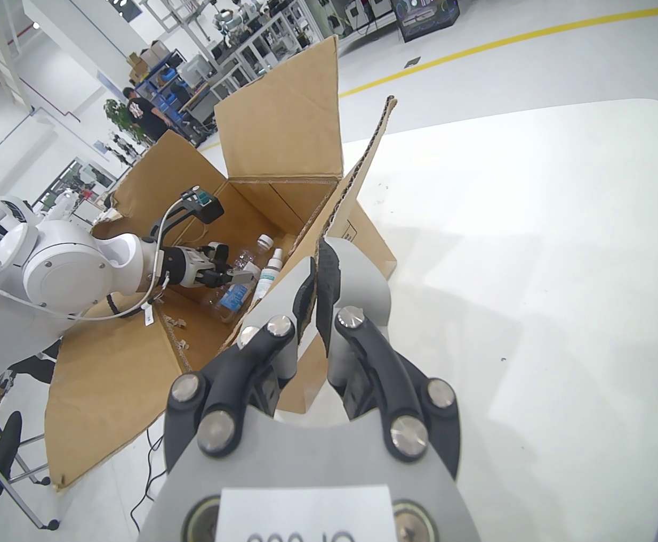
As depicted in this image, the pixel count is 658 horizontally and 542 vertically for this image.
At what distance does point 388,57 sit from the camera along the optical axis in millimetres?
2294

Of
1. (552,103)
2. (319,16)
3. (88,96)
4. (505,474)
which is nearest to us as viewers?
(505,474)

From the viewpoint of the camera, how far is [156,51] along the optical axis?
4252mm

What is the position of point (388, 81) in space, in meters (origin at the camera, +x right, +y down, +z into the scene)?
(0.494, -1.589, 2.039)

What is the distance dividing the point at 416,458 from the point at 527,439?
0.229m

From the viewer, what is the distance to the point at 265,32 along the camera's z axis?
4144 mm

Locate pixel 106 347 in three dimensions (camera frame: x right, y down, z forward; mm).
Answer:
(-250, 87, 269)

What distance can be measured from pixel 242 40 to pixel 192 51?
141.3 cm

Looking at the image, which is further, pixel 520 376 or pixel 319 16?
pixel 319 16

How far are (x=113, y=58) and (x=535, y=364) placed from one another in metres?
7.259

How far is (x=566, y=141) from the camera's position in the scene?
1.028ft

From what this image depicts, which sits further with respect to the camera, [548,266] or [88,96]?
[88,96]

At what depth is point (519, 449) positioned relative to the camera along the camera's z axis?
0.206m

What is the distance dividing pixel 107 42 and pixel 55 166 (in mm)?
2863

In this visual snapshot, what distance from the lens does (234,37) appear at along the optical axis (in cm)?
413.1

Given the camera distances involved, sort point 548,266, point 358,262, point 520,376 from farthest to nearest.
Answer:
point 548,266
point 520,376
point 358,262

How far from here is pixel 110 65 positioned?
4233mm

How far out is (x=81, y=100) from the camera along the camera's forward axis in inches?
188.27

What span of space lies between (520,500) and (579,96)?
63.22 inches

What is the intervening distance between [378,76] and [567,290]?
2.639 meters

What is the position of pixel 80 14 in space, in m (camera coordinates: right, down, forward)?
(-4.573, -4.741, 3.697)

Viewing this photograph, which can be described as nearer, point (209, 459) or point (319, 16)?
point (209, 459)

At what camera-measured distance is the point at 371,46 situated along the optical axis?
267.1cm
